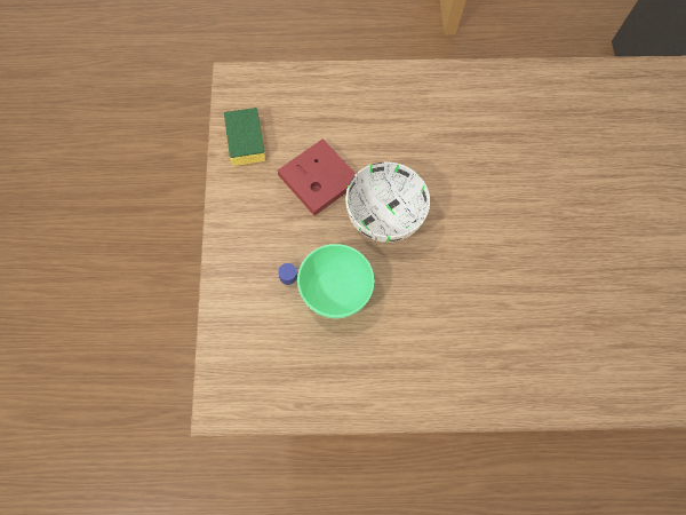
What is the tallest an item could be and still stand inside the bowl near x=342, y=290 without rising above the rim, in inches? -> 1.7
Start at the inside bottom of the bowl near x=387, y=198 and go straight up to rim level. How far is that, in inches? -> 2.3
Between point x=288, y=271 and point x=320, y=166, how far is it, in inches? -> 7.8
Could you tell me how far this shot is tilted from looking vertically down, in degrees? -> 21
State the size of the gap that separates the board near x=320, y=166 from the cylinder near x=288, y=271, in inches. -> 3.9
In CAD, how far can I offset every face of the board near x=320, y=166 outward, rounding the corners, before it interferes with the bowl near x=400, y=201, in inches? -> 0.6
